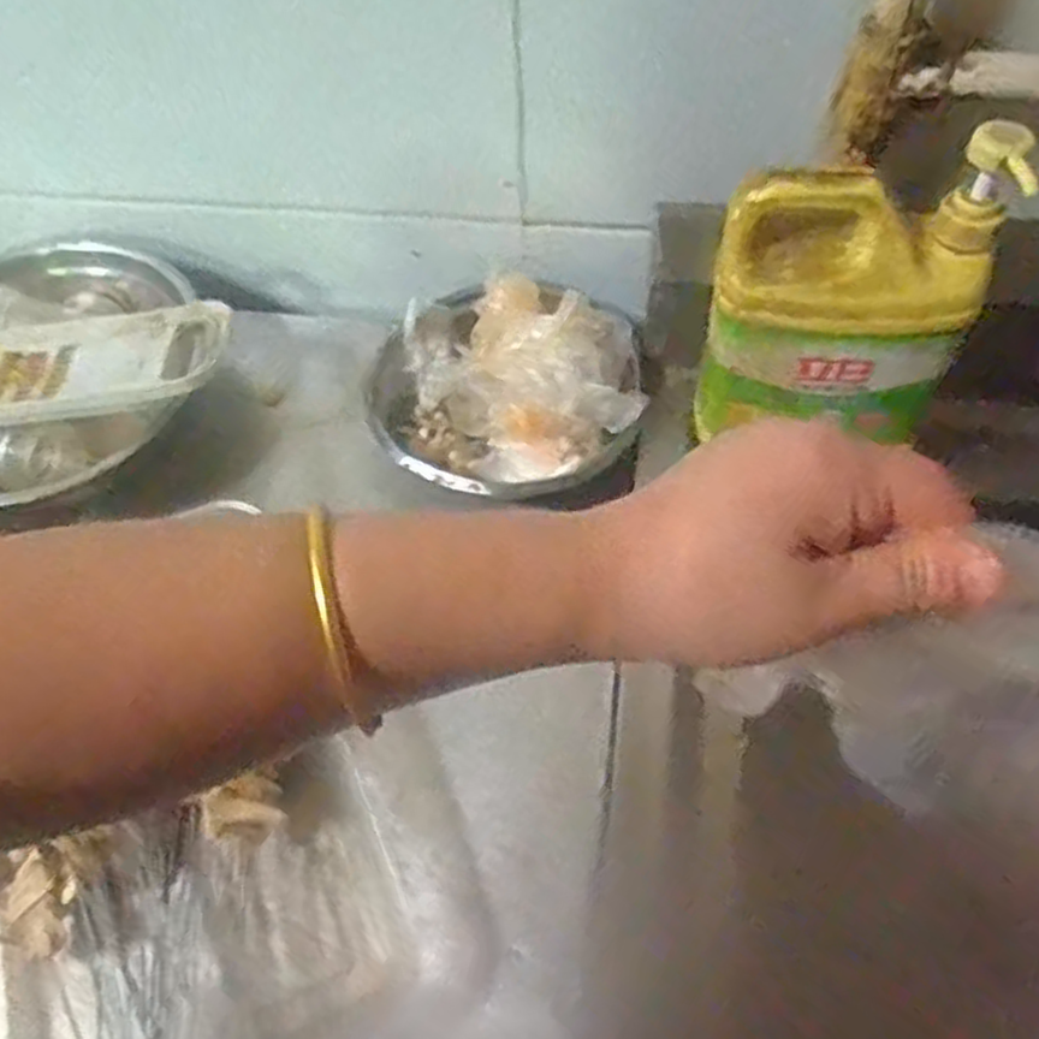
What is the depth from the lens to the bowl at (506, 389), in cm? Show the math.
Edges: (366, 398), (648, 400)
Physical size parallel to the image plane: about 20.9 cm
Size in the image = sqrt((648 - 366)^2 + (400 - 398)^2) = 282 px
Focal length: about 900 px
Distance from the camera = focal length * physical size / size in the image = 900 * 20.9 / 282 = 66.7 cm
